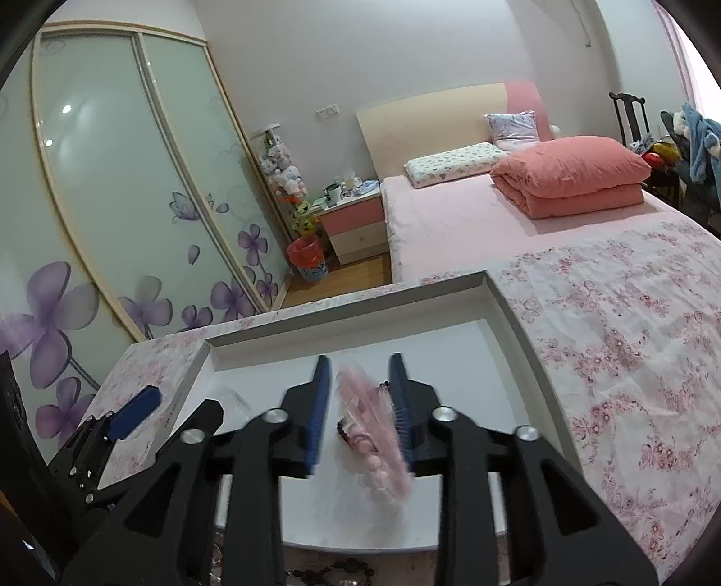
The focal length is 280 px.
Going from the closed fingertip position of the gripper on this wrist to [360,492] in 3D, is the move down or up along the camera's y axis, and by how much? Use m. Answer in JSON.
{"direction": "down", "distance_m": 0.092}

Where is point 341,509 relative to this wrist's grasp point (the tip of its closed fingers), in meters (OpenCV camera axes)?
(-0.013, 0.102, 0.009)

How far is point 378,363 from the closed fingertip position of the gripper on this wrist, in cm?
10.9

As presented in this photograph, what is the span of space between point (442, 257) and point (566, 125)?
6.809 ft

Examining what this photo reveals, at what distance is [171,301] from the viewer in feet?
3.41

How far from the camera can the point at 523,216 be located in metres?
0.96

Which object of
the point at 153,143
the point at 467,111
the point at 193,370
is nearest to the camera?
the point at 193,370

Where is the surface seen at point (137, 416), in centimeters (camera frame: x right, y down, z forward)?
(-16.2, 9.0, 13.8)

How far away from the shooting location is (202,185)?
133.7 cm

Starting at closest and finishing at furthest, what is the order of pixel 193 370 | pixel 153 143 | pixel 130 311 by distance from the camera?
pixel 193 370, pixel 130 311, pixel 153 143

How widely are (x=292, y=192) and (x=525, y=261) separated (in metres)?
1.93

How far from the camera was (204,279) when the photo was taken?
1.29 m

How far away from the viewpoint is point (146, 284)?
913 mm

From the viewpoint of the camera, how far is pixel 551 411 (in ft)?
0.40

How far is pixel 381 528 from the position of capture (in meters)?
0.12

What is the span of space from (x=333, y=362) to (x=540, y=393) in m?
0.18

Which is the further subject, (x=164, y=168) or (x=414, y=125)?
(x=414, y=125)

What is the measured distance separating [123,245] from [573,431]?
4.363 feet

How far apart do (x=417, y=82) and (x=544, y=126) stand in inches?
41.27

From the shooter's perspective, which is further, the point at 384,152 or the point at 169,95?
the point at 384,152

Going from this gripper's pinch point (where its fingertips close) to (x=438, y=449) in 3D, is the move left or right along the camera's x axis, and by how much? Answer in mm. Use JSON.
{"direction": "right", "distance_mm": 20}

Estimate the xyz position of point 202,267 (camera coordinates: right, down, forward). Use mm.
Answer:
(-830, -135, 1291)

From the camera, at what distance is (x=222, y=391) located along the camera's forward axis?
267 mm

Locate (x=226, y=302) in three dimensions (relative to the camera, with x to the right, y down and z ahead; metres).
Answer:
(-0.741, 0.053, 1.425)

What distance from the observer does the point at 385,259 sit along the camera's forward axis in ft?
6.38

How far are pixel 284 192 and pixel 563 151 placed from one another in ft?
5.97

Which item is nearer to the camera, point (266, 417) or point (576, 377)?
point (266, 417)
